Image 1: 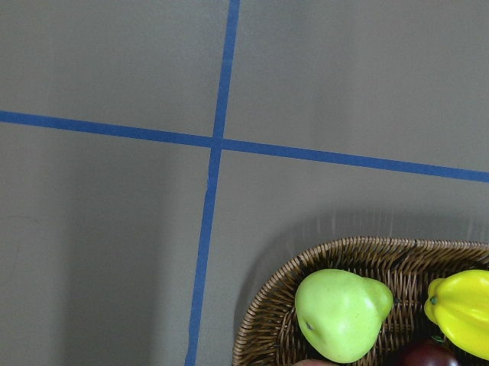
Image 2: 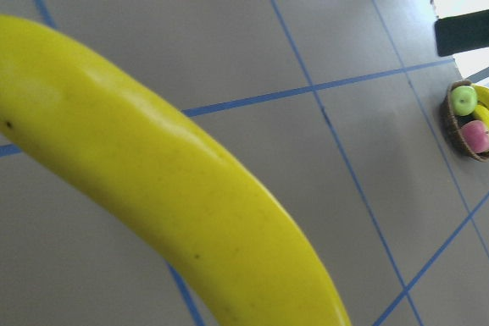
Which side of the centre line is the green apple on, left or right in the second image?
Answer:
Right.
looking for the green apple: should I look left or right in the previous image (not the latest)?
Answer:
Right.
